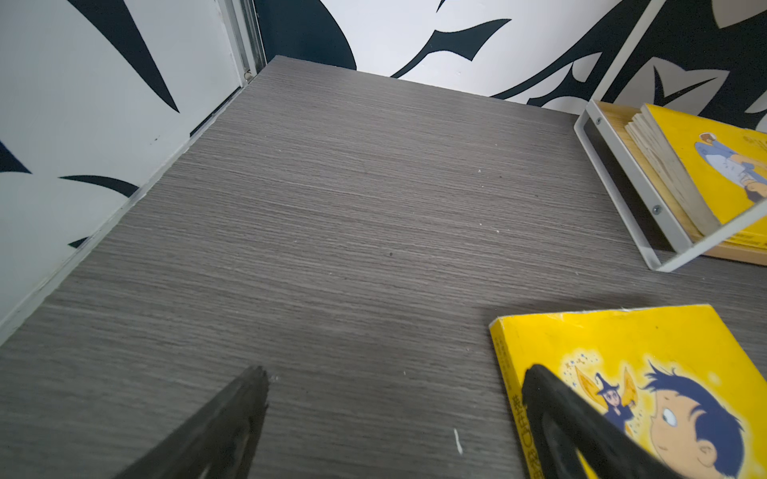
(1) How much space is there between your fingertips and the yellow cartoon book @ x=707, y=157?
Solution: approx. 33.1 centimetres
